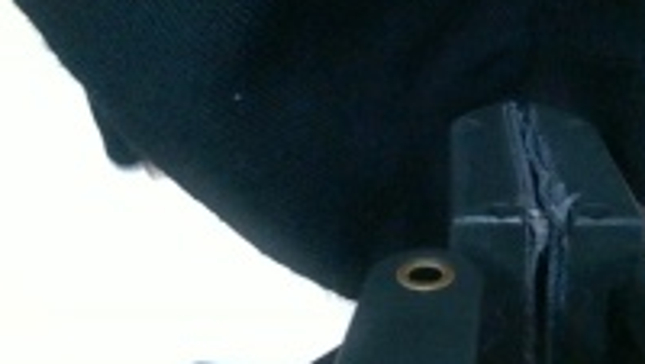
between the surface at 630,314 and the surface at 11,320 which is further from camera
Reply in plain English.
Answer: As for the surface at 630,314 and the surface at 11,320, the farther away is the surface at 11,320.
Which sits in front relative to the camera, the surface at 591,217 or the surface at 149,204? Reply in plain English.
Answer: Of the surface at 591,217 and the surface at 149,204, the lower depth value goes to the surface at 591,217.
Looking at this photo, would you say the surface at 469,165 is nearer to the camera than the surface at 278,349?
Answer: yep
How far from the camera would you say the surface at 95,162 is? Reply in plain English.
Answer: The z-distance from the camera to the surface at 95,162 is 5.1 inches.
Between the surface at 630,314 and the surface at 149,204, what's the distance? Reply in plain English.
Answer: The distance separating the surface at 630,314 and the surface at 149,204 is roughly 3.3 inches.
